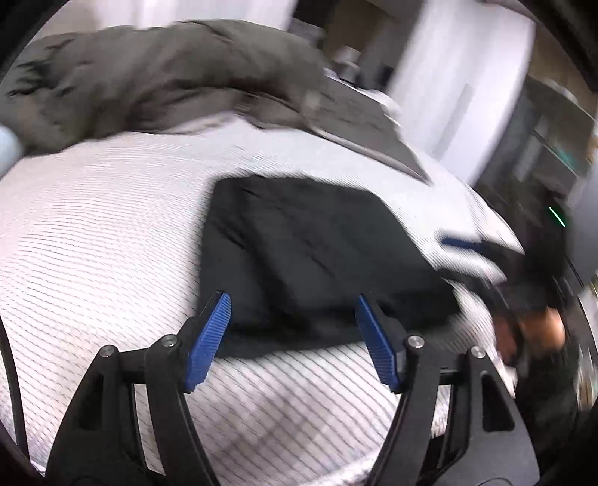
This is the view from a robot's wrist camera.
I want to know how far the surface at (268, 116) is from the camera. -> Maybe 0.625 m.
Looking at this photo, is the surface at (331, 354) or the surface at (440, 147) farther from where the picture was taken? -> The surface at (440, 147) is deeper.
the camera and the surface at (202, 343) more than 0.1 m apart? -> No
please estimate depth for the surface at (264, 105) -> 0.630 m or so.
